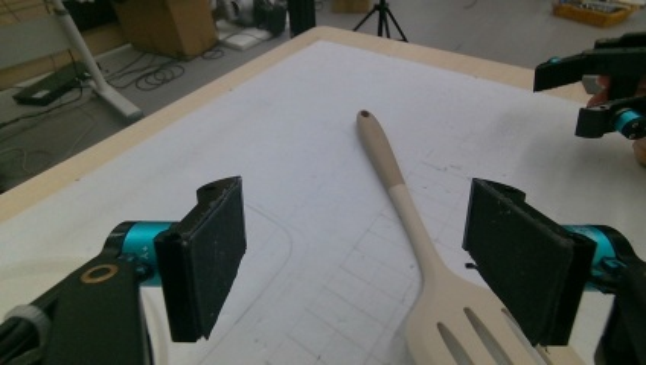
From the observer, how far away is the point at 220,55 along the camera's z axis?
2.085 metres

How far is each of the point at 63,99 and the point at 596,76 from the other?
2.224 m

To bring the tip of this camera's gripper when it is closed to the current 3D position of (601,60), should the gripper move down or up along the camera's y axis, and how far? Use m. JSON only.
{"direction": "up", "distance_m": 0.109}

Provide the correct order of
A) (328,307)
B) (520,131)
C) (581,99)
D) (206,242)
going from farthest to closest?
(581,99) > (520,131) > (328,307) > (206,242)

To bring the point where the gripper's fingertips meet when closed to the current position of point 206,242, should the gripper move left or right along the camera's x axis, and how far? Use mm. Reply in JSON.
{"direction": "left", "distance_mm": 36}

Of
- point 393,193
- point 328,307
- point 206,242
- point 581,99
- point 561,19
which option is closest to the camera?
point 206,242

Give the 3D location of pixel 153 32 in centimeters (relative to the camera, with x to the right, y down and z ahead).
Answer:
(-104.5, -92.1, 201.5)

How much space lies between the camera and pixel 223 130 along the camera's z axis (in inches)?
14.43

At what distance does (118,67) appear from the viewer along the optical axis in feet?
6.619

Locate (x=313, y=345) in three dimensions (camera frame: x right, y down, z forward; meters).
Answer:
(-0.006, 0.100, 0.200)

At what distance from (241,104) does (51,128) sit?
1.679 m

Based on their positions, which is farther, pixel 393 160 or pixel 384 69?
pixel 384 69

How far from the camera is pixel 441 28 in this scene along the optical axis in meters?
2.294

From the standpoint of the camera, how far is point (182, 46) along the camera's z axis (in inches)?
77.70

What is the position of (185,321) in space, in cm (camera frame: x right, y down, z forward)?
(-2.9, 3.0, 7.0)

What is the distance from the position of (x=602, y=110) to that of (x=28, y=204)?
1.580 feet

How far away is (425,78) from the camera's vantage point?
0.434 metres

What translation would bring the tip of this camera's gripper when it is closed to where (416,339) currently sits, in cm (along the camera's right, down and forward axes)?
(4.7, 8.8, 8.6)

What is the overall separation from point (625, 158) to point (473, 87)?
17.2 cm

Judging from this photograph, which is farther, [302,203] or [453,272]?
[302,203]

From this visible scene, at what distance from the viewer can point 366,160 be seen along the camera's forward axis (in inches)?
12.60

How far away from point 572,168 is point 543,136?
0.050 m

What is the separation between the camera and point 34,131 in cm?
155.1

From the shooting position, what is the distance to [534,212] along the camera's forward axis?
0.078 meters

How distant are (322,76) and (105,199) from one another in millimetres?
293

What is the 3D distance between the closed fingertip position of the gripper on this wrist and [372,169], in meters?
0.202

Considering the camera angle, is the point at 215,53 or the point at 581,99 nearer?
the point at 581,99
